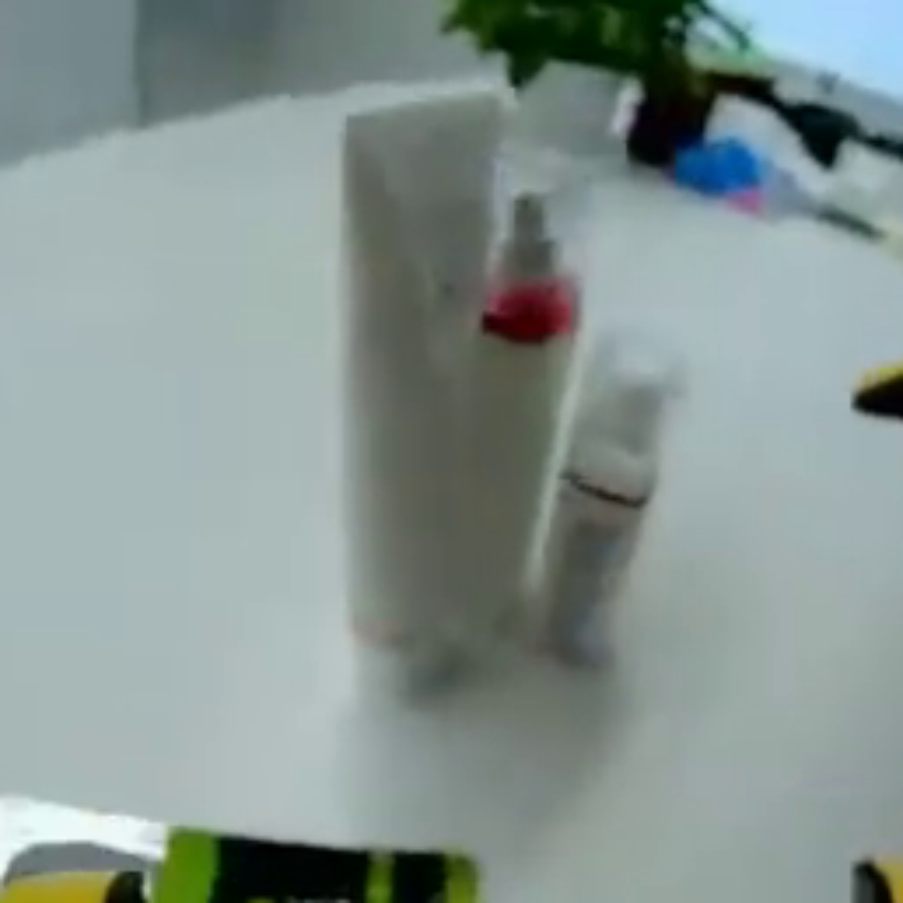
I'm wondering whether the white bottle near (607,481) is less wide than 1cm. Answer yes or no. No.
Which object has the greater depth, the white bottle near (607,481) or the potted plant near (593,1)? The potted plant.
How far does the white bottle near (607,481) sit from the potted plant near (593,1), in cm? Roughly 83cm.
